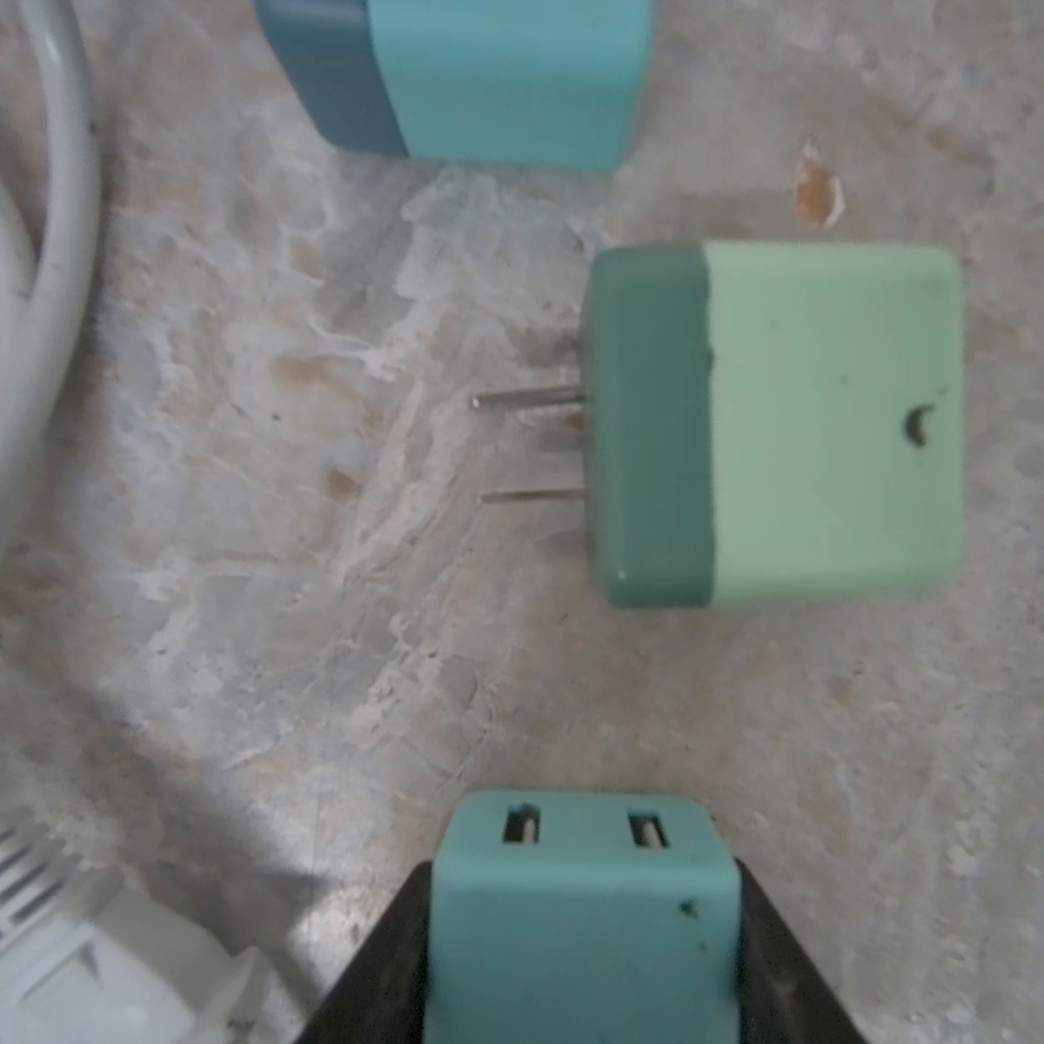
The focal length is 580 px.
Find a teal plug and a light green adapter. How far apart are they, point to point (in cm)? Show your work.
Teal plug: pixel (471, 81), depth ≈ 7.1 cm
Light green adapter: pixel (767, 393), depth ≈ 6.8 cm
Offset across the image ≈ 5.0 cm
Depth offset = 7.1 - 6.8 = 0.3 cm
Distance = √(offset across the image² + depth offset²) = √(5.0² + 0.3²) = 5.0 cm
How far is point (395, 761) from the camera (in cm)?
9.7
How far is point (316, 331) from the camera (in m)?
0.092
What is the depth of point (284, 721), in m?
0.096
